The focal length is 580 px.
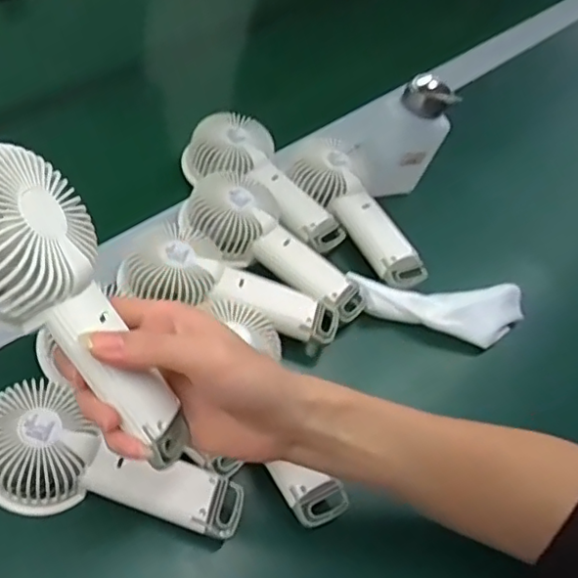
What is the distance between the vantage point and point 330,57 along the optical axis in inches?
70.11

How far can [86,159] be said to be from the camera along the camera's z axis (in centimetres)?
150.6

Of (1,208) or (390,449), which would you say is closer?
(1,208)

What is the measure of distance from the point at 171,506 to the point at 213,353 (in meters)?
0.14

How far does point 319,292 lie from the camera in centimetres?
52.1

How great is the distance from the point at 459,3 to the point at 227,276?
4.506 ft

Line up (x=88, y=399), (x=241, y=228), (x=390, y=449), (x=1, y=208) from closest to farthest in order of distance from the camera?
(x=1, y=208), (x=88, y=399), (x=390, y=449), (x=241, y=228)

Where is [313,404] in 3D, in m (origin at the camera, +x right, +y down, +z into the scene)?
(0.011, 0.065, 0.325)

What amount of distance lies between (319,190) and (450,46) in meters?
1.26

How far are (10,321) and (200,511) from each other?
184mm

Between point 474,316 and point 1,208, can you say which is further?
point 474,316

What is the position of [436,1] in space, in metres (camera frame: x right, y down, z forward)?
(0.315, -0.661, 1.598)

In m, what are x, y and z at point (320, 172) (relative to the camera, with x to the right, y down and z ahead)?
(0.021, -0.105, 0.593)

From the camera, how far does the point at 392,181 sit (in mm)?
647

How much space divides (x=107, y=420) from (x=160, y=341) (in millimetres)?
48

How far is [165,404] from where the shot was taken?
296 mm

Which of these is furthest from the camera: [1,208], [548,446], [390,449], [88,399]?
[548,446]

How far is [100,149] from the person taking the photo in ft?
4.98

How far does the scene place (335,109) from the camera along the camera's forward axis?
1.89 m

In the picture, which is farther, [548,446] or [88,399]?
[548,446]

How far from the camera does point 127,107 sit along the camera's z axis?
1466 millimetres

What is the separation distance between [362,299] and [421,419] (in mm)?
190

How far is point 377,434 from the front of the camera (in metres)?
0.34
